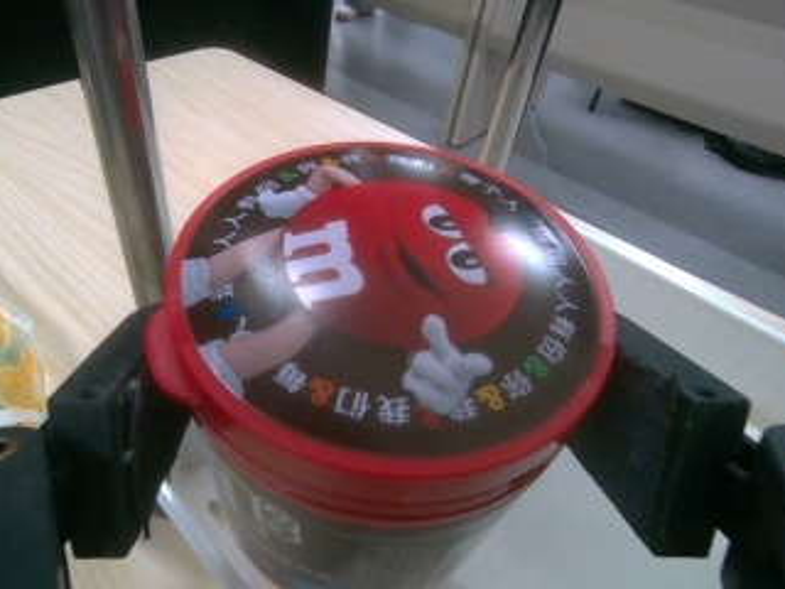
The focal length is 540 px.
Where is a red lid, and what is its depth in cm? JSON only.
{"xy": [381, 339], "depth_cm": 7.1}
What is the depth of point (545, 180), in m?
1.77
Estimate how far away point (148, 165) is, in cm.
10.9
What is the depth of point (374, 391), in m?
0.07
